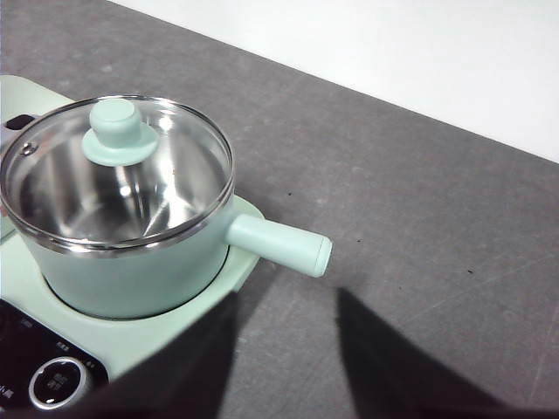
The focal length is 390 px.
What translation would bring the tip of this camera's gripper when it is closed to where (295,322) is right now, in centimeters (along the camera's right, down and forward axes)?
(0.8, 8.0, 25.4)

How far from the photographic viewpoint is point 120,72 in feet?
2.067

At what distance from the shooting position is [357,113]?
644mm

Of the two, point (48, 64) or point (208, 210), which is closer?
point (208, 210)

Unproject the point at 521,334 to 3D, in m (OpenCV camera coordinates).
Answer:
(0.238, 0.128, 0.400)

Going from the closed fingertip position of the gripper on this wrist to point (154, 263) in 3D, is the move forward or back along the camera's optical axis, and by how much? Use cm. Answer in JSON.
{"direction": "forward", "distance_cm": 13.3}

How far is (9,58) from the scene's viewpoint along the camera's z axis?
615 mm

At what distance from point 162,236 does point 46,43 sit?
60.3cm

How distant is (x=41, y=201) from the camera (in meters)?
0.278

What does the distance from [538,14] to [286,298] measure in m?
0.488

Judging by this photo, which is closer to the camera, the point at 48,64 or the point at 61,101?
the point at 61,101

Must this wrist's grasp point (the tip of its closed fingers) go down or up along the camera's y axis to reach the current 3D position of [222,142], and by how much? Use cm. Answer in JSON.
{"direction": "up", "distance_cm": 8.1}

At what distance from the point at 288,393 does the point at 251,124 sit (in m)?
0.381

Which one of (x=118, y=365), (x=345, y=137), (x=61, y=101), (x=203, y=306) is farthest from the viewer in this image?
(x=345, y=137)

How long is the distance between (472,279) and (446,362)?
0.369 feet

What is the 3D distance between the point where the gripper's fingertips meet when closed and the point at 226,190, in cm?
17.0

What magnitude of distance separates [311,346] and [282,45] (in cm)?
53.9

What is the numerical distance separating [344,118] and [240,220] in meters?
0.388

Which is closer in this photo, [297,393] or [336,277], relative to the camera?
[297,393]

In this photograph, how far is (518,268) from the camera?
46.2 cm

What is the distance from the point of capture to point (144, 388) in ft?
0.235

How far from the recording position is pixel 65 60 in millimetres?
632

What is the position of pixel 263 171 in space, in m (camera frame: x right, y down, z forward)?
(-0.030, -0.048, 0.518)

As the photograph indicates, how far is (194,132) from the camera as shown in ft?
1.039

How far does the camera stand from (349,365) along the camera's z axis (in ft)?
0.343

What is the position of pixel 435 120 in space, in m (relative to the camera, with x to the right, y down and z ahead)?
(0.249, -0.148, 0.662)

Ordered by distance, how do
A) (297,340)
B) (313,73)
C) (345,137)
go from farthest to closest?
(313,73) > (345,137) > (297,340)
